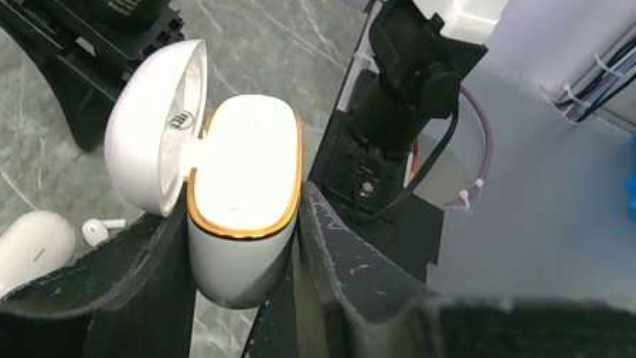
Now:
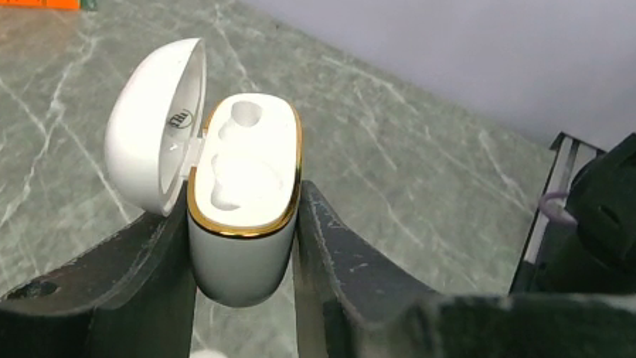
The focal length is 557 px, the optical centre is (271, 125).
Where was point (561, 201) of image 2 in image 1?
[369, 56]
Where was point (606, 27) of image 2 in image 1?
out of view
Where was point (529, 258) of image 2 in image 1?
[341, 107]
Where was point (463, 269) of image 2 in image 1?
hidden
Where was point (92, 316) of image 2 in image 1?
on the gripper
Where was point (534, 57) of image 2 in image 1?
out of view
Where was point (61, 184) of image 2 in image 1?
out of view
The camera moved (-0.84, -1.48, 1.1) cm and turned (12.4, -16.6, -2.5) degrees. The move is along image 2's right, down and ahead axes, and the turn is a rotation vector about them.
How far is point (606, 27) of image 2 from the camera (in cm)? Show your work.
In image 1: out of view, so can't triangulate
Depth by eye ≈ 61.9 cm
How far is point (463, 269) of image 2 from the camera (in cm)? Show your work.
In image 1: hidden, so can't triangulate
Depth by eye ≈ 47.0 cm
